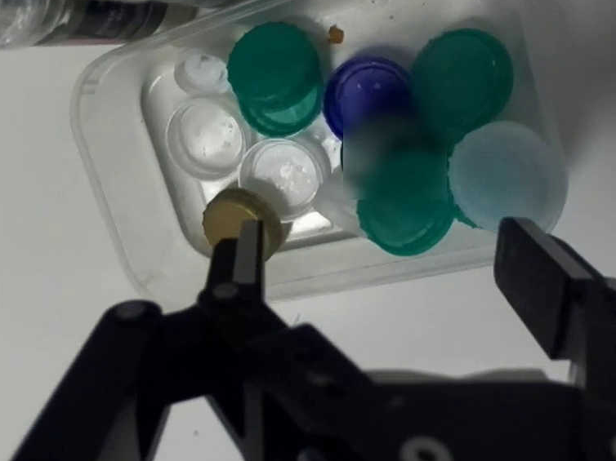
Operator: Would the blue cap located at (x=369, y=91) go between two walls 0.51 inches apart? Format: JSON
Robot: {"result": false}
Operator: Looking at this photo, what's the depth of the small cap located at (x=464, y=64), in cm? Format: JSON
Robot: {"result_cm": 21.9}
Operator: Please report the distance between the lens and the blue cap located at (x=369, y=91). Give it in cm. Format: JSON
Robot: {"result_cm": 23.3}
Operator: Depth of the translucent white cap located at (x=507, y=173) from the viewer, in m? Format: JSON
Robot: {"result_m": 0.193}
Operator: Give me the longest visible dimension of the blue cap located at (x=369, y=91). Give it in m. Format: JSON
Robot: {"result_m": 0.038}
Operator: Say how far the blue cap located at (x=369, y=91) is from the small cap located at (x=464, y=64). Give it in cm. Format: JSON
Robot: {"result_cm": 3.8}
